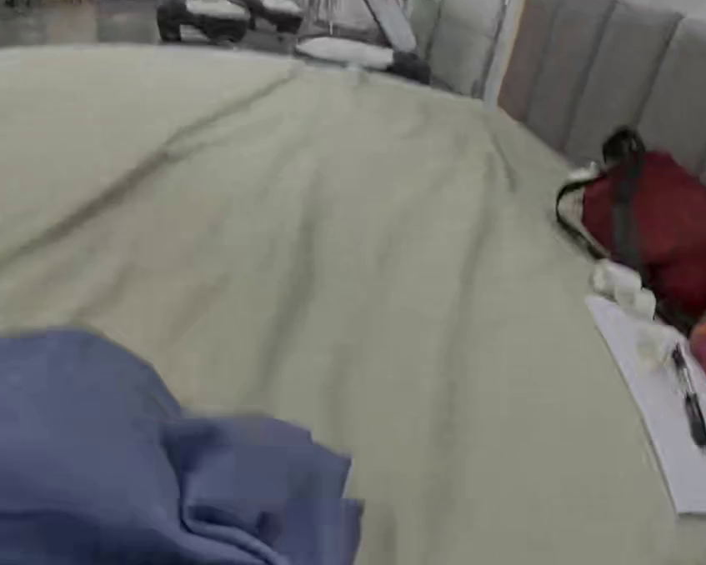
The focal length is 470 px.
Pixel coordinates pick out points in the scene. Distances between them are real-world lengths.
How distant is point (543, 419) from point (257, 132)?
1.340ft

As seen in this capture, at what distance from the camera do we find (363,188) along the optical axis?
0.44 meters

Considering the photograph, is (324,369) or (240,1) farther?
(240,1)

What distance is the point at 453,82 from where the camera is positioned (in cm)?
356.5

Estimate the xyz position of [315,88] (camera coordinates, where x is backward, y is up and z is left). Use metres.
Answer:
(-0.759, 0.322, 0.045)

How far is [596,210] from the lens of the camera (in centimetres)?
55.4

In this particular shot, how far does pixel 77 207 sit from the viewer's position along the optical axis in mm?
307

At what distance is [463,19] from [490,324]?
12.375ft

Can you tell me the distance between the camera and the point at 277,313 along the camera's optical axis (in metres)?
0.27

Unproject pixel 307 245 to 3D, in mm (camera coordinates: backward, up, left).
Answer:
(-336, 26, 31)

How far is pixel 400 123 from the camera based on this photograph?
26.90 inches

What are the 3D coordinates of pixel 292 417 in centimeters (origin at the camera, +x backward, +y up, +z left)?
(-21.1, -6.2, 2.7)

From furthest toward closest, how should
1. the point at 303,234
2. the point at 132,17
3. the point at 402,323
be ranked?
the point at 132,17 → the point at 303,234 → the point at 402,323

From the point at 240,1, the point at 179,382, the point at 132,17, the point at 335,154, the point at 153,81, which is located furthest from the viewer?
the point at 132,17

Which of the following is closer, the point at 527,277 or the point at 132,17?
the point at 527,277

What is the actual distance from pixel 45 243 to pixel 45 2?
819.9cm

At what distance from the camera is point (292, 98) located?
0.67 metres

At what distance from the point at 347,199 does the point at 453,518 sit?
287 millimetres

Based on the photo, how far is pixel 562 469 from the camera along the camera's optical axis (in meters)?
0.24

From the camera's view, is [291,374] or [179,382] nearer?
[179,382]

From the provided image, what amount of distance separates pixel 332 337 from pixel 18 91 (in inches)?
24.43

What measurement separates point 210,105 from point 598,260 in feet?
1.59

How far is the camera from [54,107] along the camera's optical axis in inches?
19.21
